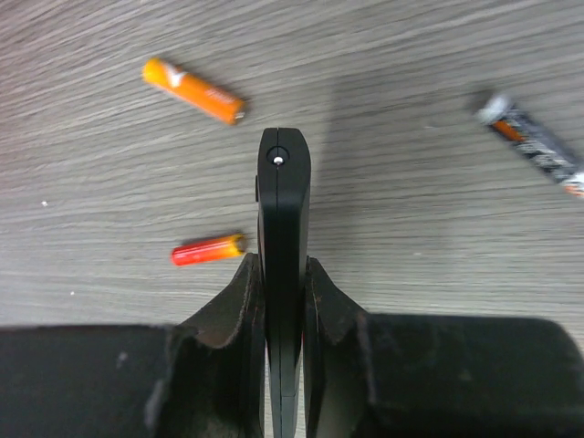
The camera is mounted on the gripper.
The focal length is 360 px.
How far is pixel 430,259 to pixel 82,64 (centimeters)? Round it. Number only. 17
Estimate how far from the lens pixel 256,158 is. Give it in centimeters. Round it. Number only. 15
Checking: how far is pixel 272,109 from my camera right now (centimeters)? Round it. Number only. 14
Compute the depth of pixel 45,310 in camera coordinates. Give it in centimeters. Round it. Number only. 28
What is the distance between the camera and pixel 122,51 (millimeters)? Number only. 150
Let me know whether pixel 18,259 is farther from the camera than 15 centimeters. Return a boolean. true
